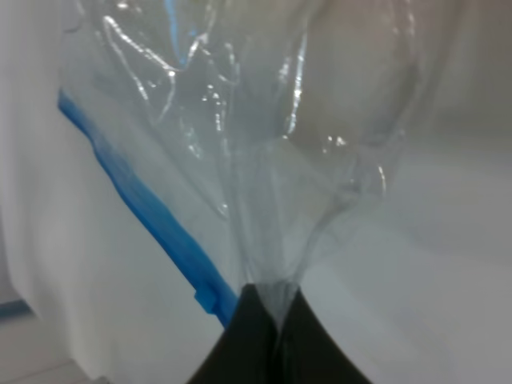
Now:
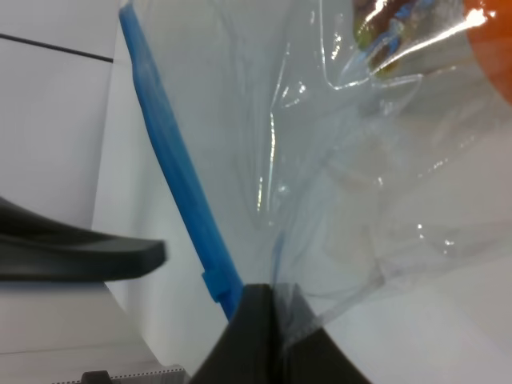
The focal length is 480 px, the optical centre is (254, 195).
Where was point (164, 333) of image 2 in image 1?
[85, 348]
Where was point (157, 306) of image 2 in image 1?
[74, 322]
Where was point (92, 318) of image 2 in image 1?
[25, 345]
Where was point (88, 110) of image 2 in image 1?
out of view
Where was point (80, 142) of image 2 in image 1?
out of view
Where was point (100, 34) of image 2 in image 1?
out of view
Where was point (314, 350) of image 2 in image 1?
on the gripper
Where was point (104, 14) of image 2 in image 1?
out of view
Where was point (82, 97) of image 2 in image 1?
out of view
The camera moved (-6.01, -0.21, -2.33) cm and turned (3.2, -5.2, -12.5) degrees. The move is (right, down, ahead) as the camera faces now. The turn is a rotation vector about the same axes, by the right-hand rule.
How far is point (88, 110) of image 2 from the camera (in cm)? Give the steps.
In image 1: out of view, so can't triangulate
Depth by eye ≈ 76.7 cm
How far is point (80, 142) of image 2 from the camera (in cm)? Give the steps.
In image 1: out of view, so can't triangulate
Depth by eye ≈ 77.1 cm
